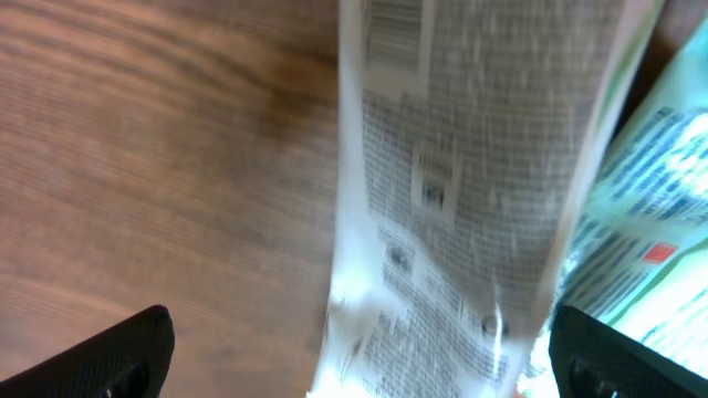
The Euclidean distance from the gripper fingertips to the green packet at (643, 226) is 2.8 inches.
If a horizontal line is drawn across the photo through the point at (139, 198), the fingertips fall below it.
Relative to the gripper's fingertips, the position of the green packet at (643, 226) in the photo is higher.
